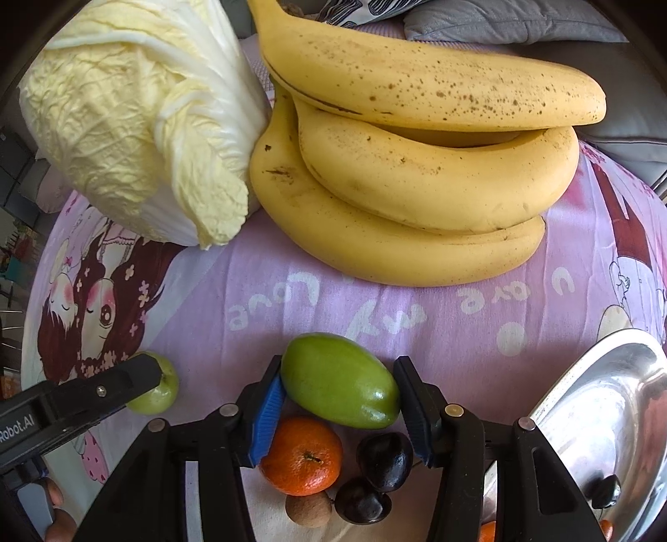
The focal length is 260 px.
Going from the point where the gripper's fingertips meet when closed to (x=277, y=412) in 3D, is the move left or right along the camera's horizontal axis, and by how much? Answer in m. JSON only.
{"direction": "left", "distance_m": 0.027}

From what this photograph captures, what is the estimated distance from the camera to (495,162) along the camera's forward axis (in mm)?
81

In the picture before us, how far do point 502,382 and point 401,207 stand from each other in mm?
102

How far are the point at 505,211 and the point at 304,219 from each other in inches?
3.48

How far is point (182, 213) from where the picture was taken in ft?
0.319

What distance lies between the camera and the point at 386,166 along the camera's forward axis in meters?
0.084

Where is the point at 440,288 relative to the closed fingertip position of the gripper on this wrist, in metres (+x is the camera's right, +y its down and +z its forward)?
(0.054, -0.039, 0.002)

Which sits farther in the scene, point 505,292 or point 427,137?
point 505,292

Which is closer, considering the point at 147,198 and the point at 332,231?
the point at 147,198

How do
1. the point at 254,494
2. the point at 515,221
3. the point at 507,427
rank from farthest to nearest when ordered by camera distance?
the point at 254,494 > the point at 515,221 > the point at 507,427

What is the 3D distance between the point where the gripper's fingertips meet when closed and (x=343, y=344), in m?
0.026

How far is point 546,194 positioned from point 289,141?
121 mm

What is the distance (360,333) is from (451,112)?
0.109 metres

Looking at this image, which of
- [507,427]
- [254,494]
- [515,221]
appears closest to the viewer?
[507,427]

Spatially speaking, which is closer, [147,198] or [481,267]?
[147,198]

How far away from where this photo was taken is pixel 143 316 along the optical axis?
151mm

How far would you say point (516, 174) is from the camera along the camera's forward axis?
79 mm

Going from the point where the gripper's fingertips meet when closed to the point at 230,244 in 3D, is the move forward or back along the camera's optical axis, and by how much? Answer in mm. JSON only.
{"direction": "forward", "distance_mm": 24}

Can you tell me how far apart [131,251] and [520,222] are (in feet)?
0.915

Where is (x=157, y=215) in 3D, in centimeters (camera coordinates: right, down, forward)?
(-8.0, -3.5, 8.9)

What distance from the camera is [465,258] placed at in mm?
114

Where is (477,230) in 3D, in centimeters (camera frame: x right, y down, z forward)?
(5.8, -2.7, 9.3)

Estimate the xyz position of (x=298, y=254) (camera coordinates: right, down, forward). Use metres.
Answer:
(-0.023, -0.023, 0.143)

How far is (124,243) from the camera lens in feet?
0.574

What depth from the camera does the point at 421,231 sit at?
111mm

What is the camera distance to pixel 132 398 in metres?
0.089

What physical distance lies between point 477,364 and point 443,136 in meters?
0.110
